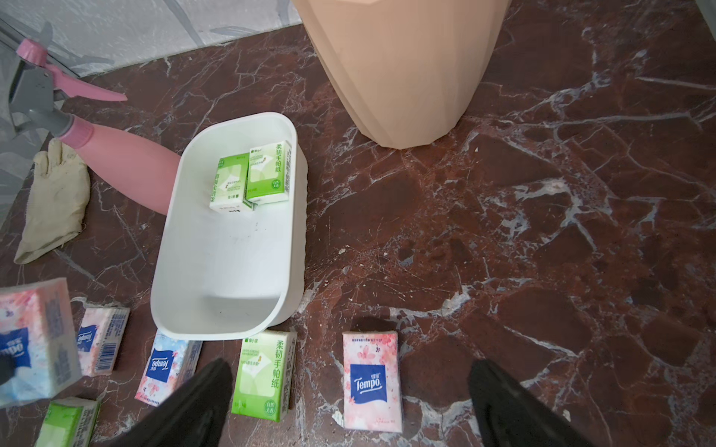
Input: To guide a person at the camera from the green packet seen at (68, 425) to the pink packet seen at (371, 377), do I say go right or left?
Output: Right
Input: To get the green packet seen at (68, 425) out of the picture by the shortest sideways route, do I slide it right or left?
Output: Left
